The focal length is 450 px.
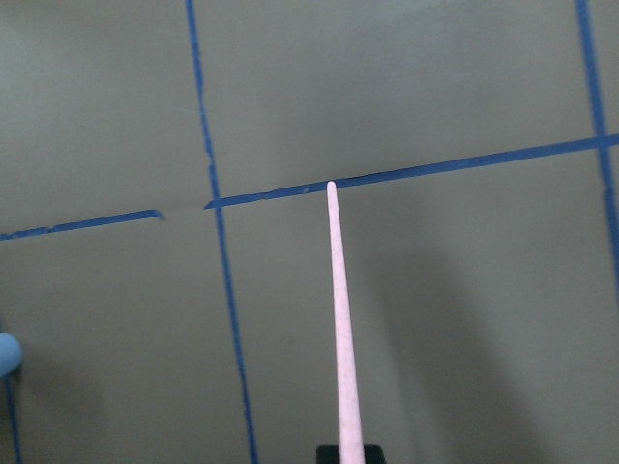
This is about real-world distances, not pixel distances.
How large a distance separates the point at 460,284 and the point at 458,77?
0.208 metres

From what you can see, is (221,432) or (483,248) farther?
(221,432)

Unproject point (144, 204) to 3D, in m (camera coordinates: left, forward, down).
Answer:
(0.206, 0.556, -0.032)

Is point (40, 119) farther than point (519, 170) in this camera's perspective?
Yes

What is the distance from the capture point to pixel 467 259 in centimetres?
45.1

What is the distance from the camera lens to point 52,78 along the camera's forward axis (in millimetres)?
589

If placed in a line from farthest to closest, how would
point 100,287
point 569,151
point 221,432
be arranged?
1. point 100,287
2. point 221,432
3. point 569,151

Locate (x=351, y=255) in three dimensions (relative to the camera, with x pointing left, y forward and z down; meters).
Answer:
(-0.044, 0.484, 0.027)

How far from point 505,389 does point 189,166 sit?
0.423 metres

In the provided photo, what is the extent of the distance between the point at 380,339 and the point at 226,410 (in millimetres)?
208

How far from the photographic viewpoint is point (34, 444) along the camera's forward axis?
0.634 metres

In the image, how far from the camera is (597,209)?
16.35 inches

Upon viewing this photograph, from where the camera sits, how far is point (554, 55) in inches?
16.52

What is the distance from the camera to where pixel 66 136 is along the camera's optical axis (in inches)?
23.17

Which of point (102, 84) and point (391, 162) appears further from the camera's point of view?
point (102, 84)

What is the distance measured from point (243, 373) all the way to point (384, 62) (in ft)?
1.252

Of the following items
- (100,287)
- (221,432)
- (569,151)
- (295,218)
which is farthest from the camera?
(100,287)

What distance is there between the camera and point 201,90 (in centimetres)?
52.6

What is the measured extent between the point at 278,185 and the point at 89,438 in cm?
43.6

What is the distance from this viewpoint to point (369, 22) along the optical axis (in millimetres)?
468

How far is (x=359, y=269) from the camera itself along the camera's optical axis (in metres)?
0.483

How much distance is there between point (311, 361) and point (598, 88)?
39.4 centimetres

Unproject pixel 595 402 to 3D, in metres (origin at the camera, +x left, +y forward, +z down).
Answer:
(-0.270, 0.423, 0.164)
